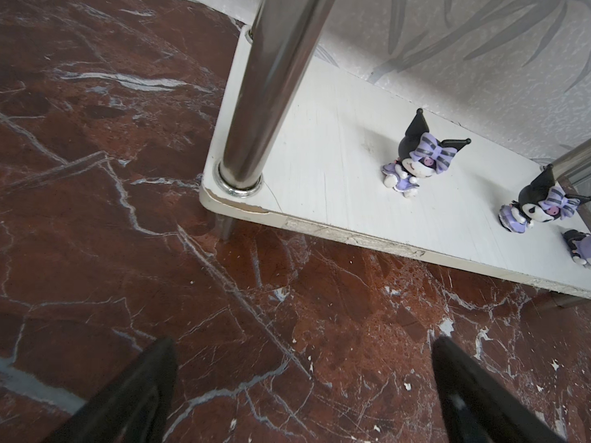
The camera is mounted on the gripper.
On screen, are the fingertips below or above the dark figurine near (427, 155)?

Below.

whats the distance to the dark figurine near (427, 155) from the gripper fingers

6.4in.

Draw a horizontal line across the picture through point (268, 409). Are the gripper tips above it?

Yes.

